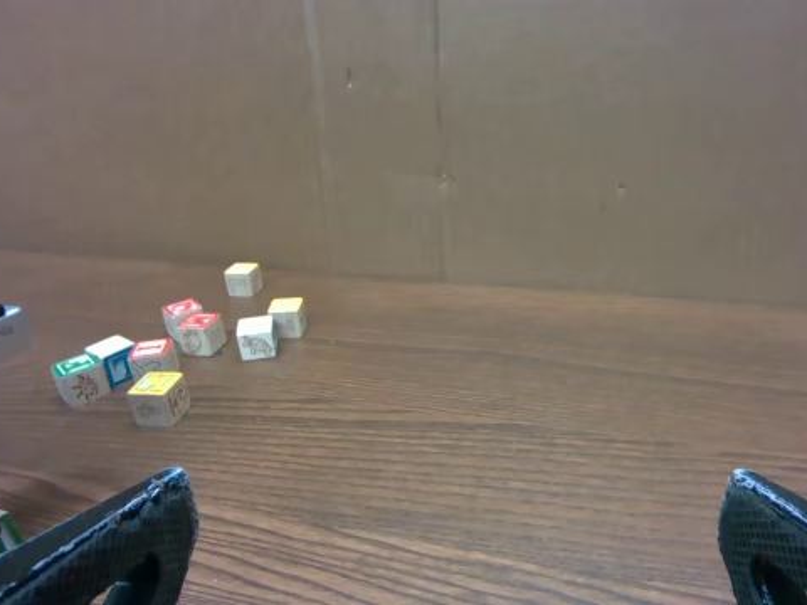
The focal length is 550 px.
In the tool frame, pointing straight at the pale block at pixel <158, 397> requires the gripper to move down.
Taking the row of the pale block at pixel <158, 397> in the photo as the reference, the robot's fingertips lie below it.
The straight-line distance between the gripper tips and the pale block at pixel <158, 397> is 37.8 cm.
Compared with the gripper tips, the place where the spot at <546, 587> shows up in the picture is lower.
